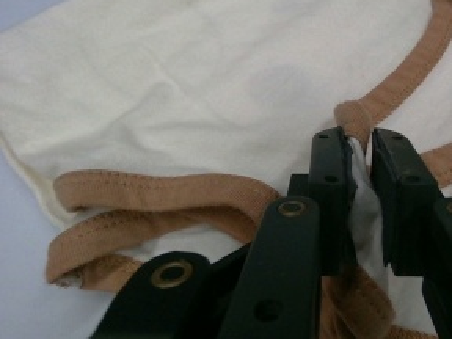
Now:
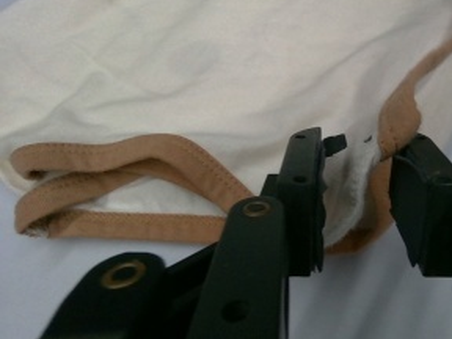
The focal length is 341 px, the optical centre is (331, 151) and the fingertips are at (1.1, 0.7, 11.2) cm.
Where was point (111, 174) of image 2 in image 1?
[166, 215]
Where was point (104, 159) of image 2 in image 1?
[163, 197]
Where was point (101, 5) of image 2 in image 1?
[178, 6]
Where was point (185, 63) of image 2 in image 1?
[267, 89]
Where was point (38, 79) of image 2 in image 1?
[98, 82]
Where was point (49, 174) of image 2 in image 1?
[95, 209]
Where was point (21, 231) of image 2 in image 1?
[51, 281]
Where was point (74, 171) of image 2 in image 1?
[126, 209]
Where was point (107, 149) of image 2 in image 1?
[167, 185]
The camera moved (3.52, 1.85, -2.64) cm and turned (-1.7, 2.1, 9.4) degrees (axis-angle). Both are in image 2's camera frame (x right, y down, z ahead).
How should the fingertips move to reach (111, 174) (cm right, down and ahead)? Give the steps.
In image 1: (166, 215)
Lens distortion: small
Corrected for the turn = (166, 215) rotated by (1.7, -2.1, -9.4) degrees = (164, 233)
Shift in y = 233 - 174 = 59 px
Pixels from centre = 233 - 151 = 82 px
Depth = (focal length · move down - pixels from centre · move ahead) / shift = (341 · 1.85 - 82 · (-2.64)) / 59 = (630.85 - (-216.48)) / 59 = 847.33 / 59 = 14.4 cm
Right of the camera = (x - centre x) · depth / focal length = (111 - 331) · 14.4 / 341 = -9.3 cm
Down from the camera = (y - centre y) · depth / focal length = (174 - 151) · 14.4 / 341 = 1.0 cm
From the fingertips = (right, down, depth) - fingertips = (-9.3, 1.0, 14.4) - (1.1, 0.7, 11.2) = (-10.4, 0.3, 3.2) cm
Between the fingers? no
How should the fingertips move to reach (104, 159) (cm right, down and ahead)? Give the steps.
In image 1: (163, 197)
Lens distortion: small
Corrected for the turn = (163, 197) rotated by (1.7, -2.1, -9.4) degrees = (157, 216)
Shift in y = 216 - 159 = 57 px
Pixels from centre = 216 - 151 = 65 px
Depth = (focal length · move down - pixels from centre · move ahead) / shift = (341 · 1.85 - 65 · (-2.64)) / 57 = (630.85 - (-171.6)) / 57 = 802.45 / 57 = 14.1 cm
Right of the camera = (x - centre x) · depth / focal length = (104 - 331) · 14.1 / 341 = -9.4 cm
Down from the camera = (y - centre y) · depth / focal length = (159 - 151) · 14.1 / 341 = 0.3 cm
From the fingertips = (right, down, depth) - fingertips = (-9.4, 0.3, 14.1) - (1.1, 0.7, 11.2) = (-10.5, -0.4, 2.9) cm
Between the fingers? no
